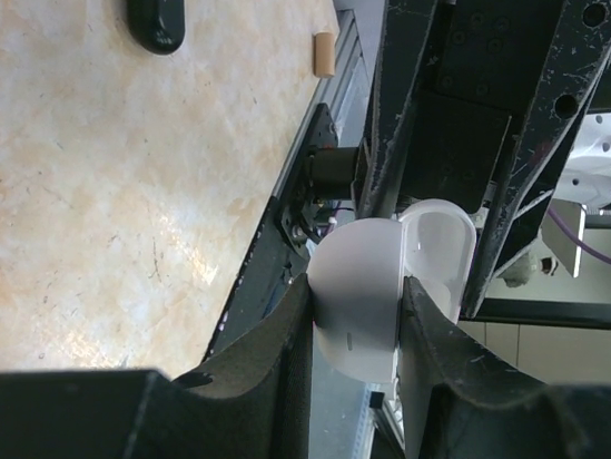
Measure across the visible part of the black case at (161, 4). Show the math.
Real span ≈ 3.5 cm
Edges: (126, 6), (184, 4)
Span in the image = √((184 − 126)² + (6 − 4)²) = 58 px
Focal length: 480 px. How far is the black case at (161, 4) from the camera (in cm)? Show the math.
Depth = focal length × real span ÷ span in the image = 480 × 3.5 ÷ 58 = 29.0 cm
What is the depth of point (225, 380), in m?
0.072
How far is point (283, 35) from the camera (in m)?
0.512
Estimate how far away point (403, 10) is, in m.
0.181
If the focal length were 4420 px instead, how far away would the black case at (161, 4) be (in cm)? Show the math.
Depth = focal length × real span ÷ span in the image = 4420 × 3.5 ÷ 58 = 266.7 cm
